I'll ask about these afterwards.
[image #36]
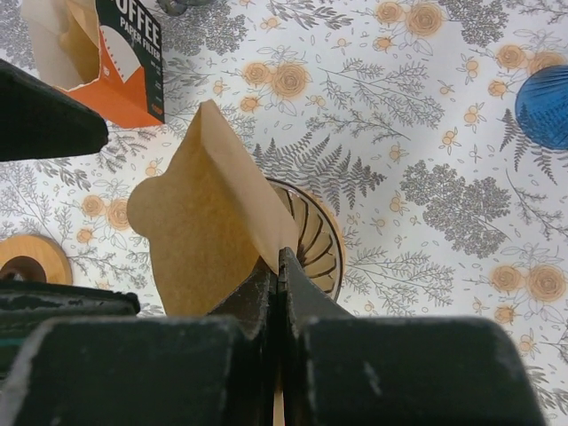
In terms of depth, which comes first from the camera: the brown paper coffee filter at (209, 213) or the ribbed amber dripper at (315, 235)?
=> The brown paper coffee filter
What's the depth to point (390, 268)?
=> Roughly 392 mm
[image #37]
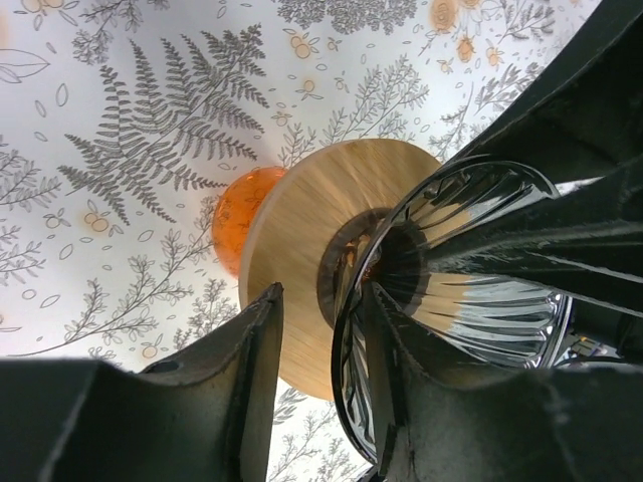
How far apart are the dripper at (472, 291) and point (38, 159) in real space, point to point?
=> Roughly 244 mm
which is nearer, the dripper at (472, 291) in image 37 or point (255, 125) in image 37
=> The dripper at (472, 291) in image 37
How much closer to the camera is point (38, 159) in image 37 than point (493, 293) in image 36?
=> 157 mm
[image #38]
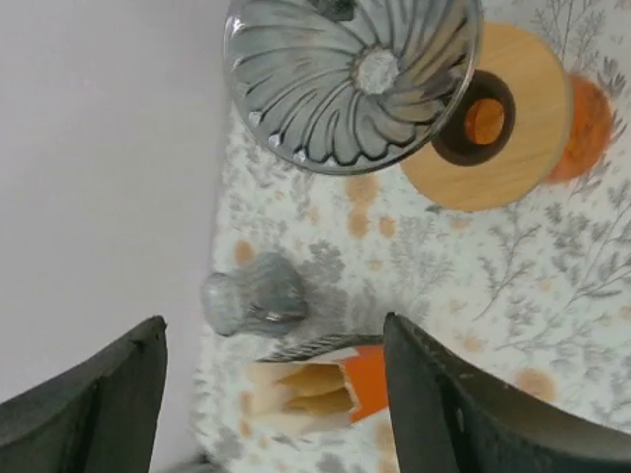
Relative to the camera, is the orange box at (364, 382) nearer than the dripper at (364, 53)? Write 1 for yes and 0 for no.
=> 0
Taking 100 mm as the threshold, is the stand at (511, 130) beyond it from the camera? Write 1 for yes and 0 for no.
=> 1
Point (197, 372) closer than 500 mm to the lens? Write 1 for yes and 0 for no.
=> 0
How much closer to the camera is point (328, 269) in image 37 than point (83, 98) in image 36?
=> 176 mm
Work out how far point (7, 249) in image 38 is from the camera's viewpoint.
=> Roughly 586 mm
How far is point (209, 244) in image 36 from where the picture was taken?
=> Roughly 119 mm
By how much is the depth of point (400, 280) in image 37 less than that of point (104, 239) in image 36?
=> 250 mm
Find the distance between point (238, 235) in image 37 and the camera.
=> Roughly 275 mm
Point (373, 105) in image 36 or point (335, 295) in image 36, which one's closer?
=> Point (335, 295) in image 36
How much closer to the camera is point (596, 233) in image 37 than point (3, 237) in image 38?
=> 477 mm
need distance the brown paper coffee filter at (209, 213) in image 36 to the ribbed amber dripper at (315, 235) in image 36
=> Roughly 118 mm
